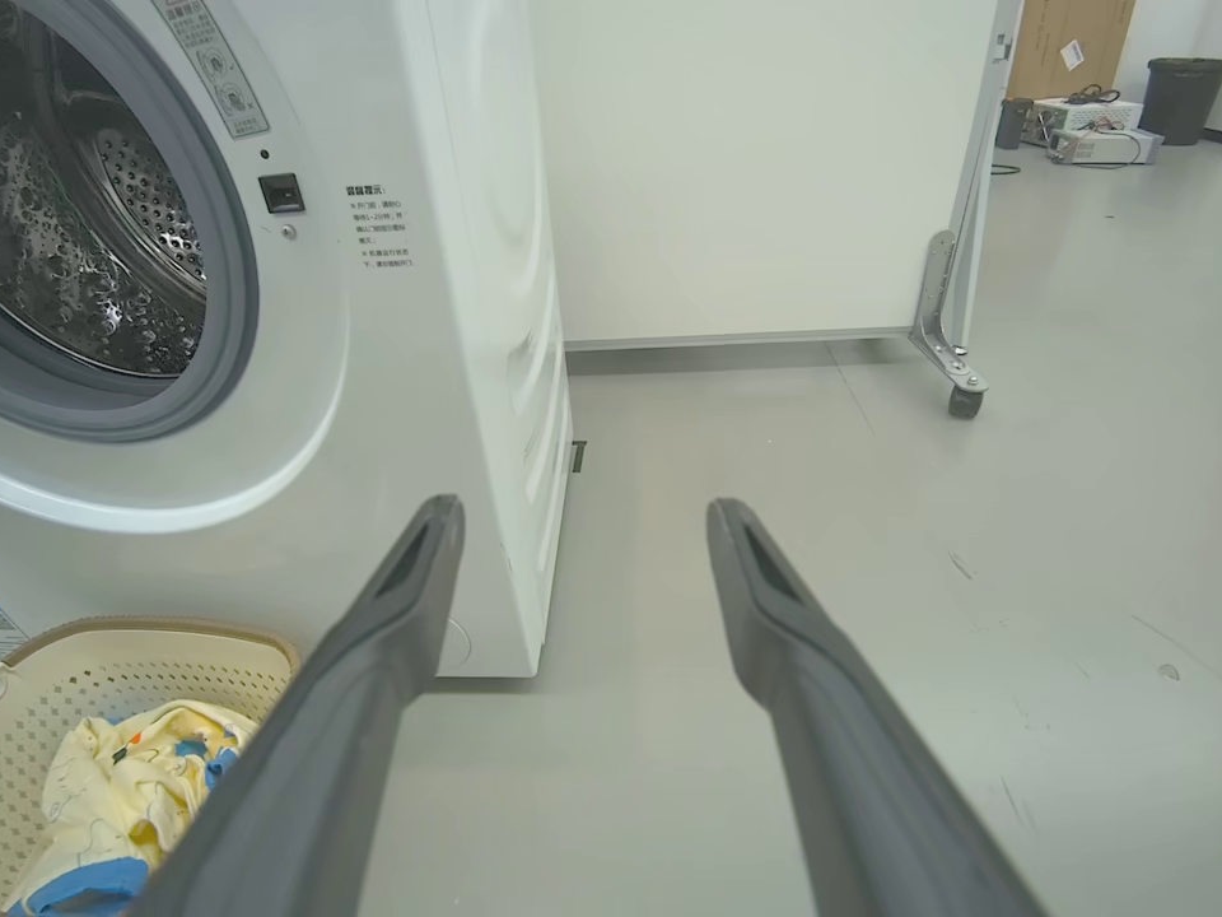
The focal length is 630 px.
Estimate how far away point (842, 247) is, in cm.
95.5
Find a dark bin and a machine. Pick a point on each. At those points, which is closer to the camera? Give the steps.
Dark bin: pixel (1186, 78), depth ≈ 215.6 cm
Machine: pixel (150, 125), depth ≈ 33.8 cm
Comparison: 33.8 < 215.6
Closer to the camera: machine
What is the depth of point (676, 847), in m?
0.50
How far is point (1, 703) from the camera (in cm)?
51.1
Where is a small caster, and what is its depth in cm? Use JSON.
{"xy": [965, 399], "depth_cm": 92.2}
